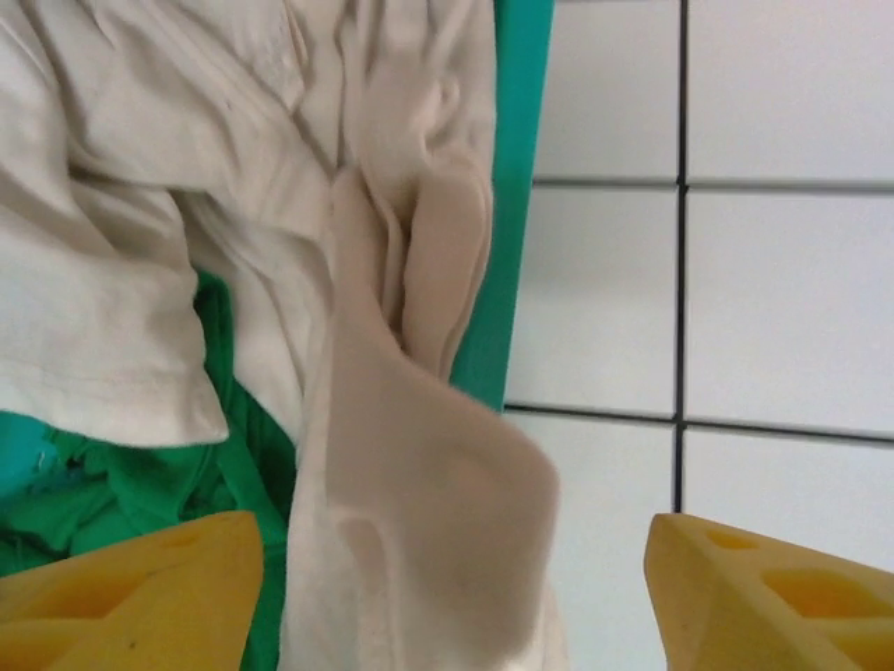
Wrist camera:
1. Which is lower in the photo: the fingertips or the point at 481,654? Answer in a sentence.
In the photo, the point at 481,654 appears lower than the fingertips.
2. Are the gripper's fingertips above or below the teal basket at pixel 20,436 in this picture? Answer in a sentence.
The gripper's fingertips appear below the teal basket at pixel 20,436 in the picture.
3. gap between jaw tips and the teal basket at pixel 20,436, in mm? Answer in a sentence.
The straight-line distance between the gripper tips and the teal basket at pixel 20,436 is 230 millimetres.
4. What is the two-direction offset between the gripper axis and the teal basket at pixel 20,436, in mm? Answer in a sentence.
The in-plane displacement from the gripper axis to the teal basket at pixel 20,436 amounts to 183 millimetres left and 69 millimetres down.
